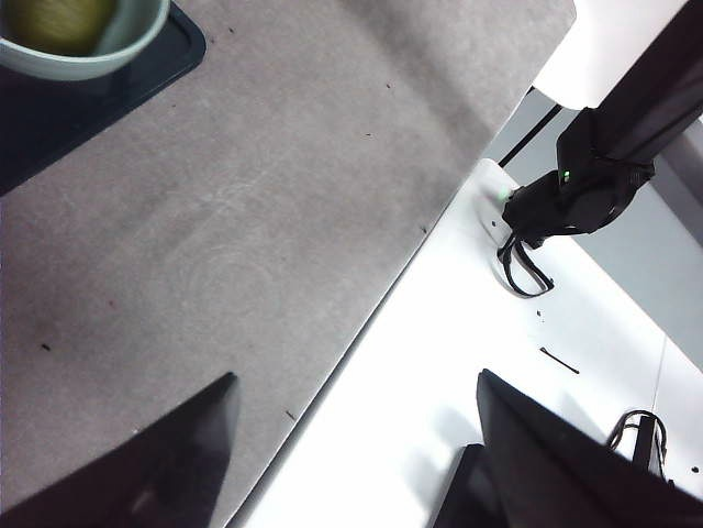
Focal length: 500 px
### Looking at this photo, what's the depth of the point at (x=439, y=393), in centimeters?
approx. 43.2 centimeters

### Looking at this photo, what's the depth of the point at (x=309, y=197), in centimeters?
approx. 43.0 centimeters

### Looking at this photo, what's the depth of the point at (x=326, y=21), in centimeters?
approx. 51.7 centimeters

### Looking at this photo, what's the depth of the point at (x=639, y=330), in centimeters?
approx. 61.7 centimeters

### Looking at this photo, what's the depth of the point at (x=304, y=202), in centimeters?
approx. 42.5 centimeters

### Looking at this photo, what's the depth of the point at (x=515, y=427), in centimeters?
approx. 9.5 centimeters

